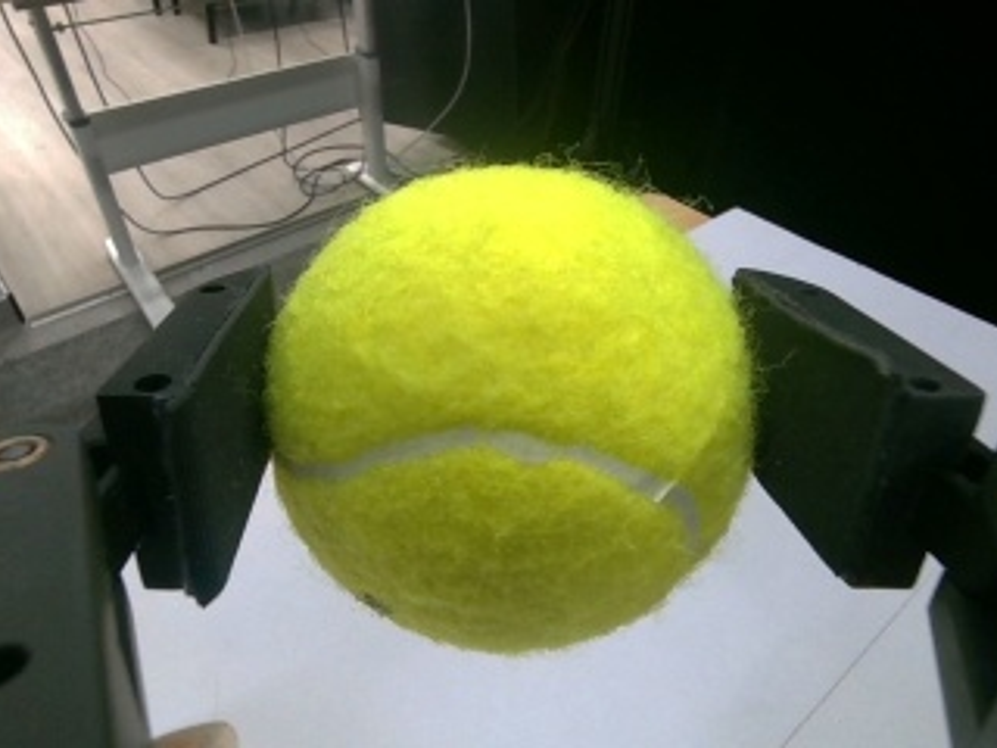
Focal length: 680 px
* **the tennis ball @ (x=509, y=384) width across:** 6.9 centimetres
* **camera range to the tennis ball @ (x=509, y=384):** 8.1 centimetres
